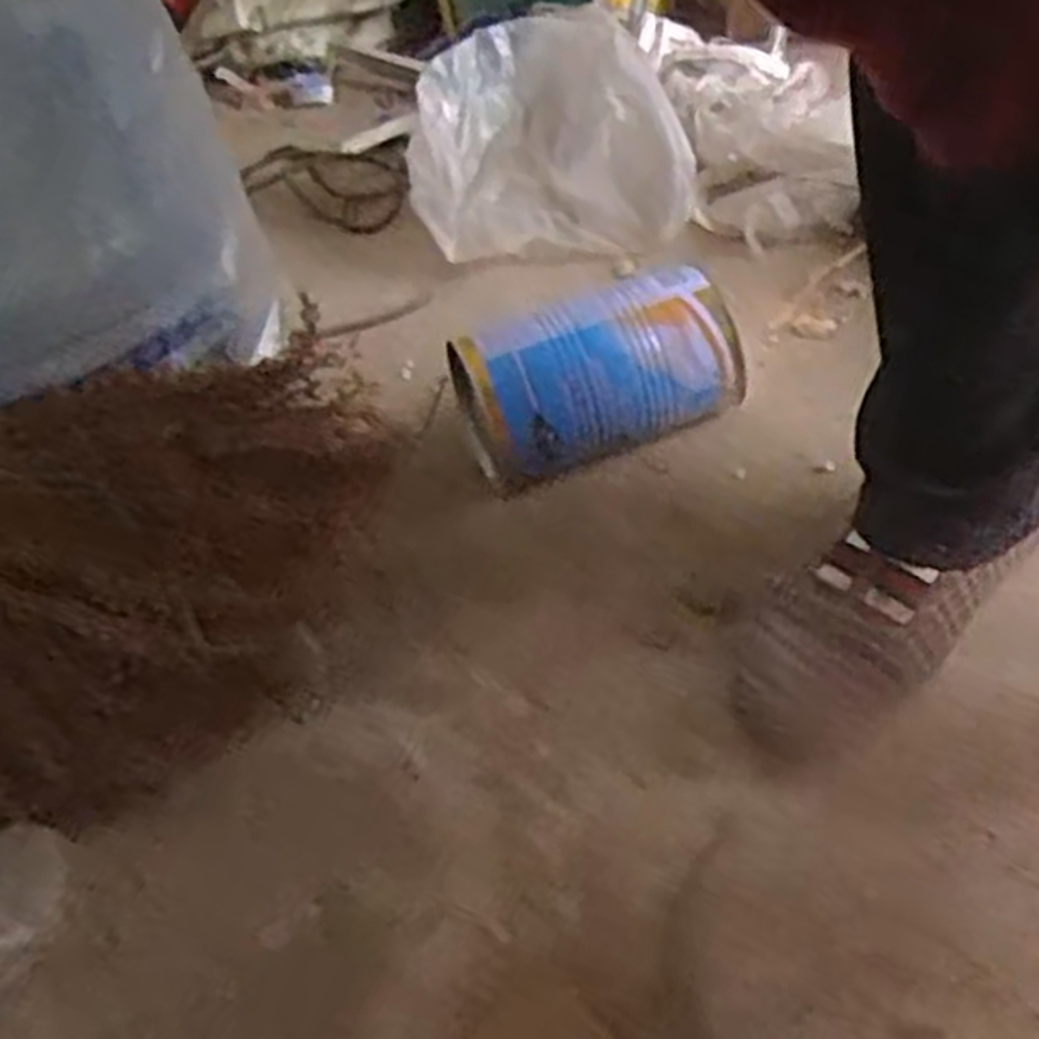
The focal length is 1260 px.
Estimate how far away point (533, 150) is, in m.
1.109
